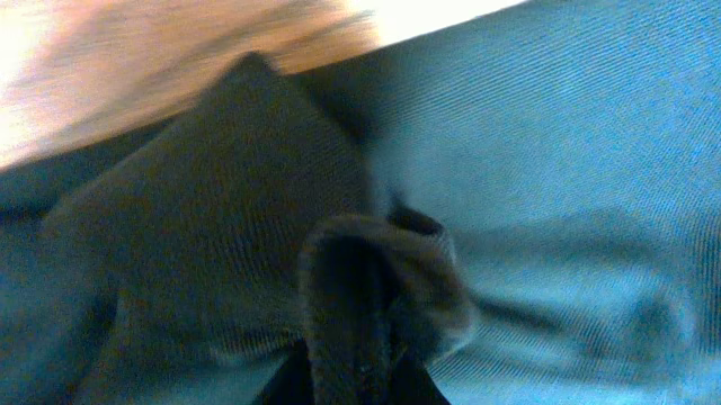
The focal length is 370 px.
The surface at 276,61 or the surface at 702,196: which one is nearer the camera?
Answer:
The surface at 276,61.
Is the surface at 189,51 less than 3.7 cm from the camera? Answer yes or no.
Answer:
No.
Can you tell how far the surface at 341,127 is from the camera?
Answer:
9.2 cm.
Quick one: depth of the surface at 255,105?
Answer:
8.7 cm.
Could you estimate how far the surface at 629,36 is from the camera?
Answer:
8.6 cm.
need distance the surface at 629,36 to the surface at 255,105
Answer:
9.0 cm.
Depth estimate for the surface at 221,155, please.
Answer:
8.8 cm.
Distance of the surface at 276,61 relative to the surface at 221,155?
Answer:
2.6 cm.
